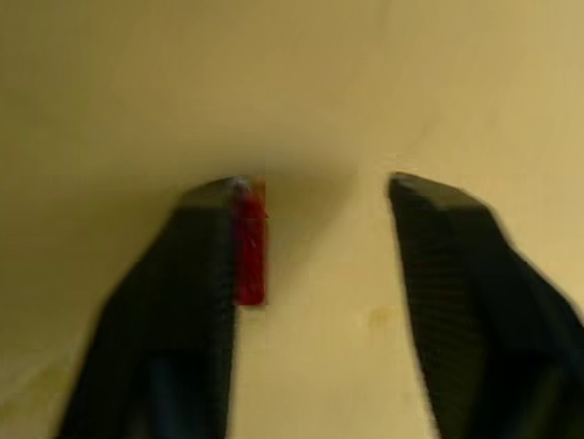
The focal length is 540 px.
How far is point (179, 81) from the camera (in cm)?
8.9
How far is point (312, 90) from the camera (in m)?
0.10
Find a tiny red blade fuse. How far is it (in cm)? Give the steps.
Location: (252, 220)
Opposite edges: (251, 183), (251, 306)
Apparent span = 306 − 183 = 123 px
Real span ≈ 2.2 cm
Distance = focal length × real span / apparent span = 540 × 2.2 / 123 = 9.7 cm
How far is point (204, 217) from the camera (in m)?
0.07
